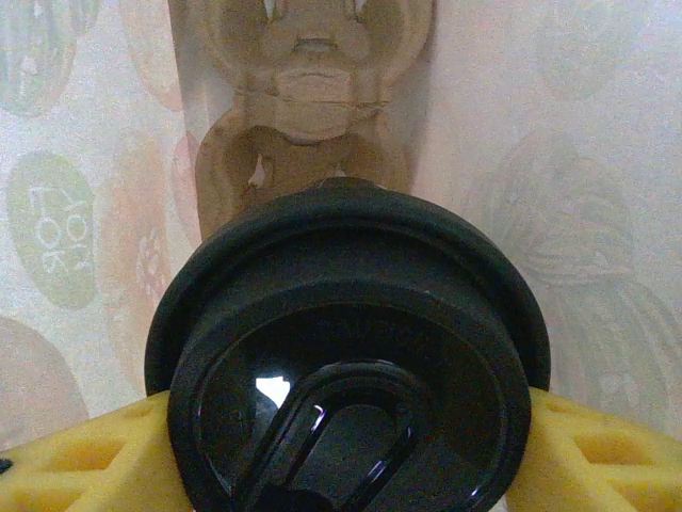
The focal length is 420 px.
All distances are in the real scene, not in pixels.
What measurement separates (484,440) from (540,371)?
0.076ft

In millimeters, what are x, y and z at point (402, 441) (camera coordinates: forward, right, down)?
(77, 11, 34)

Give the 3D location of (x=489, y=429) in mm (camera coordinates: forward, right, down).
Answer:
(77, 27, 32)

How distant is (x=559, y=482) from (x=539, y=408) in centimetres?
1.5

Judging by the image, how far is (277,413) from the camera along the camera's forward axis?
0.075m

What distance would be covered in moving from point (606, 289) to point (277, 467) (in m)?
0.156

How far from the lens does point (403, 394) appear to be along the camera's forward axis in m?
0.073

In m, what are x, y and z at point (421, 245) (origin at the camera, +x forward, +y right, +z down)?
(0.080, 0.015, -0.002)

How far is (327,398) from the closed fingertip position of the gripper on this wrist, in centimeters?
2.4

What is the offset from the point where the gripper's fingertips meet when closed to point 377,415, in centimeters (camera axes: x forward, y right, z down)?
(-1.9, 0.5, -0.7)

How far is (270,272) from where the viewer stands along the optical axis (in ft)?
0.237

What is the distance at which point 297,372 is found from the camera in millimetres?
73

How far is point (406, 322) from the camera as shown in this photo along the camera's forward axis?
7.0 cm

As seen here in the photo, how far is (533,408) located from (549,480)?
0.013m

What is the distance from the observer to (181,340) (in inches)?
3.45

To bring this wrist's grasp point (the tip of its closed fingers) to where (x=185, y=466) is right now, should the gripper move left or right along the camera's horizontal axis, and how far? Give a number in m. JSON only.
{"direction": "left", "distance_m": 0.031}

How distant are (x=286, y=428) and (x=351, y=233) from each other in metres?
0.037

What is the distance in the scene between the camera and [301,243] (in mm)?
77

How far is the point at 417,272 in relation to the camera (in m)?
0.071

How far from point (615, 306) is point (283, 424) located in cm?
16.0

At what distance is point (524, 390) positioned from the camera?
74 millimetres
